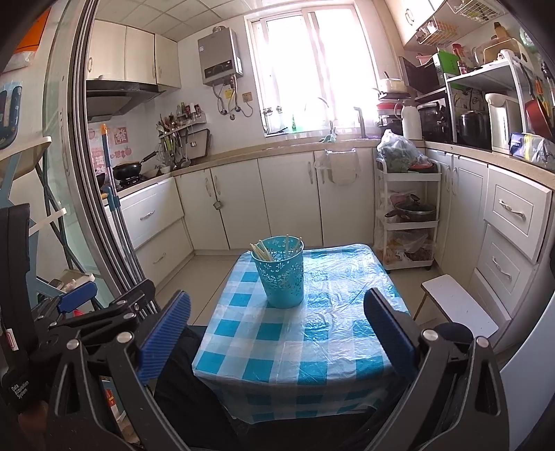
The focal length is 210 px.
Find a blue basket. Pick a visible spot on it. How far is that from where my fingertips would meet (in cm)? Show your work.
Where the fingertips would meet: pixel (279, 291), depth: about 12.9 cm
Blue basket: pixel (282, 278), depth: about 48.4 cm
Forward = object depth - fingertip depth = 48.4 - 12.9 = 35.5 cm
Right of the fingertips: about 1.0 cm
Down from the fingertips: about 6.8 cm
Distance = sqrt(forward^2 + right^2 + down^2) = sqrt(35.5^2 + 1.0^2 + 6.8^2) = 36.2 cm
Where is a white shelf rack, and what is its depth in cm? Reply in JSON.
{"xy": [380, 168], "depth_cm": 102.9}
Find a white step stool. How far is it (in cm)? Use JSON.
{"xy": [450, 291], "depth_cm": 60.6}
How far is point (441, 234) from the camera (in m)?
0.975
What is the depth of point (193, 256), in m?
1.816
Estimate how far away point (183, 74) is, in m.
1.587
